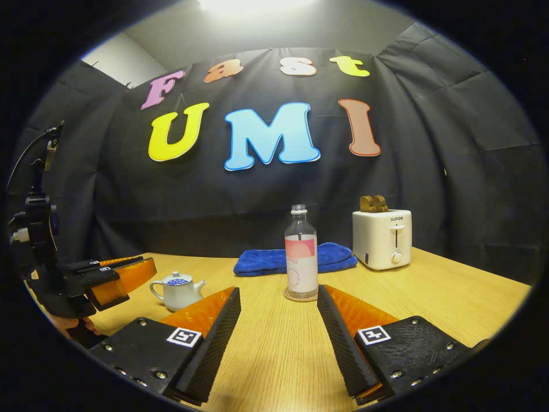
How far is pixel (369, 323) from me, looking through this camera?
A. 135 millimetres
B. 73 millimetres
B. 73 millimetres
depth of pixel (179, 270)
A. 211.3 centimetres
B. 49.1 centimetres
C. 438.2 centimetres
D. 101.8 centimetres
B. 49.1 centimetres
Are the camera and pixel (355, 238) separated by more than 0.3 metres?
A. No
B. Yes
B. Yes
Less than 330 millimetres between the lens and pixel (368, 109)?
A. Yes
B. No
B. No
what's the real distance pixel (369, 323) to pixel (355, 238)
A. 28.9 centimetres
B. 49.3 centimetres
B. 49.3 centimetres
